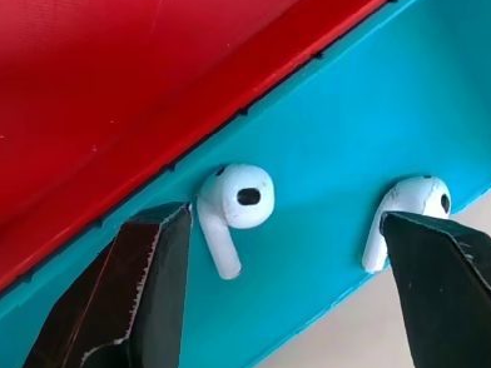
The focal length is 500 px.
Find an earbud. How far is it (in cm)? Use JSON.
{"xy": [236, 199], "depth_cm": 11.2}
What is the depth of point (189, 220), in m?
0.111
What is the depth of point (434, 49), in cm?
12.2
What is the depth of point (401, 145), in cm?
13.0
